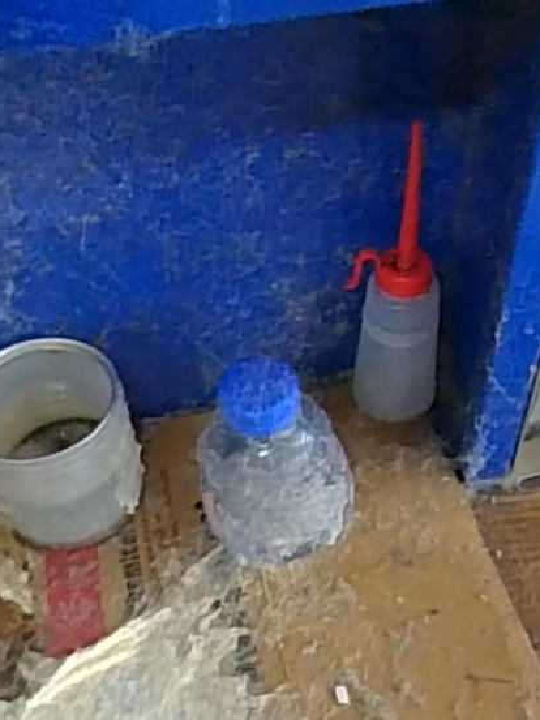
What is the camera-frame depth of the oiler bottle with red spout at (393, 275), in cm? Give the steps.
Edges: (410, 127), (433, 401)
True span across the line of sight ≈ 15.9 cm
Apparent span = √((433 − 410)² + (401 − 127)²) = 275 px
Focal length ≈ 850 px
Depth = focal length × true span ÷ apparent span = 850 × 15.9 ÷ 275 = 49.1 cm
